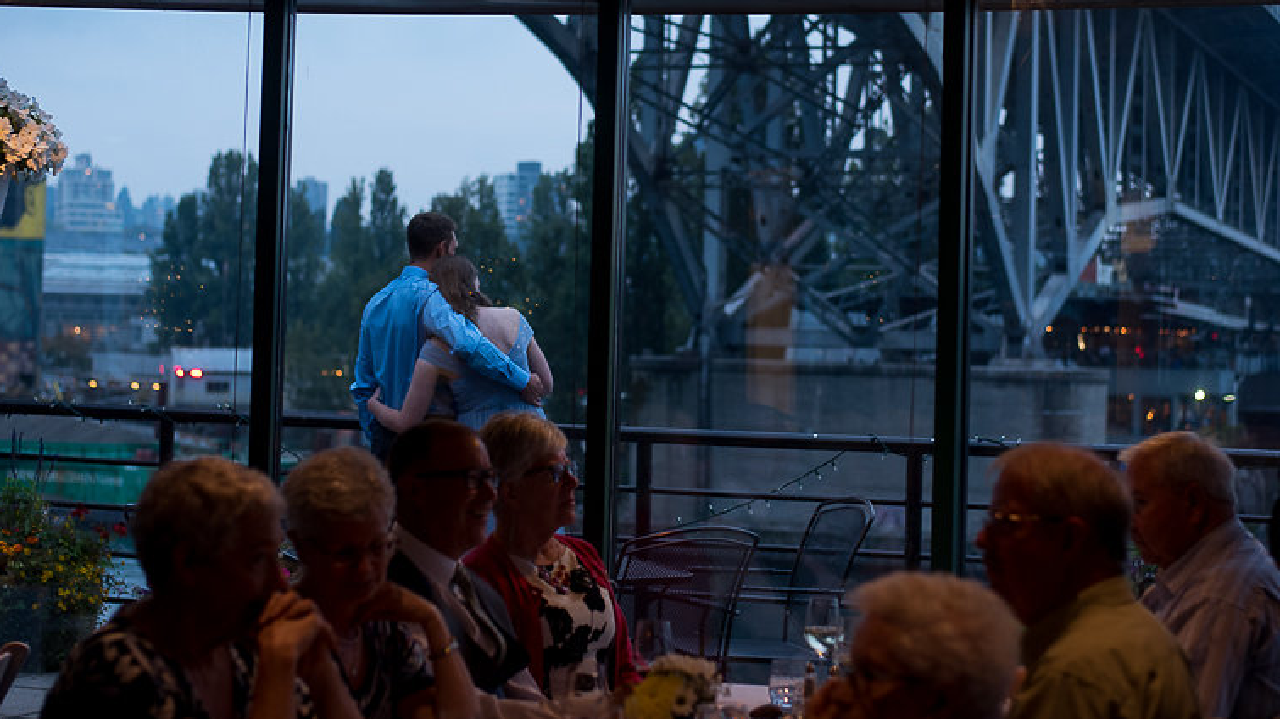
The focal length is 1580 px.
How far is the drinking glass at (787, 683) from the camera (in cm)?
344.7
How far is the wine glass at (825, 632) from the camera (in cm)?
347.3
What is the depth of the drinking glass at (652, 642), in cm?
322.5
